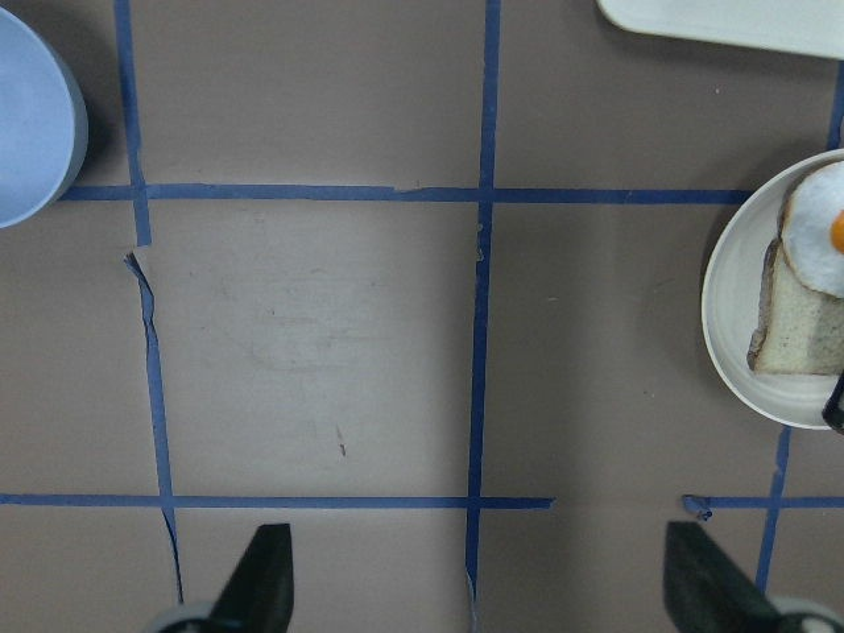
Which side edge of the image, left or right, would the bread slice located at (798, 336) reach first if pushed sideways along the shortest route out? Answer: right
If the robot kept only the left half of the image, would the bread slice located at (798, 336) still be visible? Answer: no
